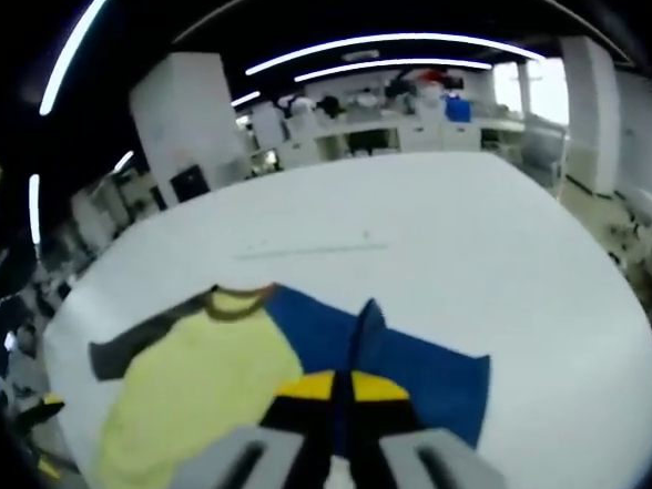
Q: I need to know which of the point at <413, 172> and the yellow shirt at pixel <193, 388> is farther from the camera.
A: point at <413, 172>
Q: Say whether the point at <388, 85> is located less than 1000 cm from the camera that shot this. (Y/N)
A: Y.
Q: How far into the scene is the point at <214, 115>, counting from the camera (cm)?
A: 248.6
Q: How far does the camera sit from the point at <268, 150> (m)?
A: 2.293
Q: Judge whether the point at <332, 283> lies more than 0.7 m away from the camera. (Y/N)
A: N.
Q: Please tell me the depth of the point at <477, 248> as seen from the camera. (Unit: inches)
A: 11.8
